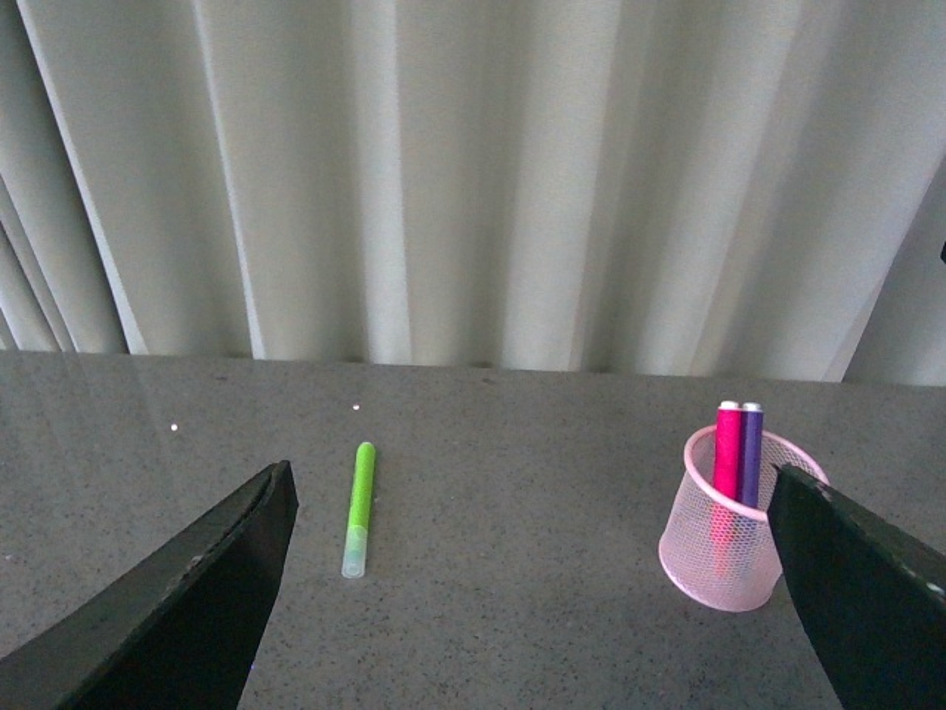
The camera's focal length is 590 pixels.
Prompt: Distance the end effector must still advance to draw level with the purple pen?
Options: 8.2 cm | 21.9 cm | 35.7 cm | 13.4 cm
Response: 21.9 cm

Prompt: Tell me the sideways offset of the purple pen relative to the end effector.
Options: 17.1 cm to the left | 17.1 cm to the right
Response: 17.1 cm to the right

